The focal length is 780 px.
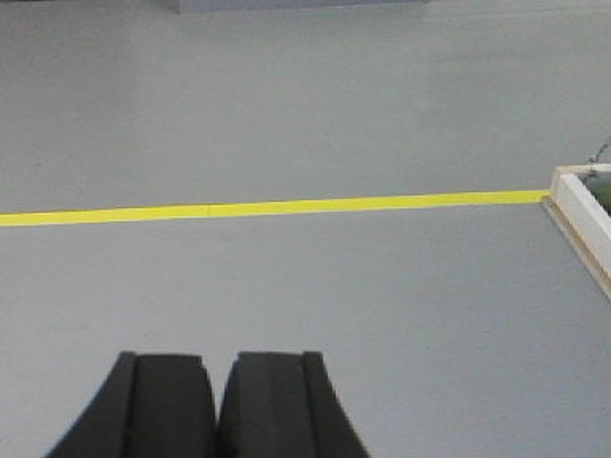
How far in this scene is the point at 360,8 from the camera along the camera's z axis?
116.27 inches

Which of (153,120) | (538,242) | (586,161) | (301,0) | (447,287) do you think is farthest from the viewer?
(301,0)

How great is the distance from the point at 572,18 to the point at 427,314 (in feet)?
5.714

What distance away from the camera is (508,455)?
4.076 feet

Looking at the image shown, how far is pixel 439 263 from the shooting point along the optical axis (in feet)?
5.390

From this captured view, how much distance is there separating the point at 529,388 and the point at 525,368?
0.159ft

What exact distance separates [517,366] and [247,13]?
1954 mm

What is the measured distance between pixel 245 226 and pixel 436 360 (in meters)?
0.549

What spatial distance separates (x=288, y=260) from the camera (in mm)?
1649

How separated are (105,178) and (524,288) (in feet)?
3.309

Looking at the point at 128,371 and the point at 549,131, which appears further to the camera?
the point at 549,131

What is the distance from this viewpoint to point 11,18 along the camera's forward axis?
2948 mm

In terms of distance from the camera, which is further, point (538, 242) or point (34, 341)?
point (538, 242)

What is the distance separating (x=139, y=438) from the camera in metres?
0.107

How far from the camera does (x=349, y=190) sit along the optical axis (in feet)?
6.179

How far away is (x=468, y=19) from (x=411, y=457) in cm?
197.9

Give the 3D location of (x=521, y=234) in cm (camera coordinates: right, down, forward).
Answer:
(45.4, 1.1, 173.5)

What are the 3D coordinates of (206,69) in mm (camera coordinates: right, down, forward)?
(-320, -517, 2504)

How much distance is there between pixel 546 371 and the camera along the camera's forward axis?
139.4 cm

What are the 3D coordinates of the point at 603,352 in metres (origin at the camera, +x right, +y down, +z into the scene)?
(0.510, 0.212, 1.436)

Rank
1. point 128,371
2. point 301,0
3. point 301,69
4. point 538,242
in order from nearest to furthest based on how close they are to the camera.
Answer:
point 128,371 < point 538,242 < point 301,69 < point 301,0

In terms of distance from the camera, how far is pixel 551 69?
8.128 ft

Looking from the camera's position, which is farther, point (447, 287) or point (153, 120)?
point (153, 120)
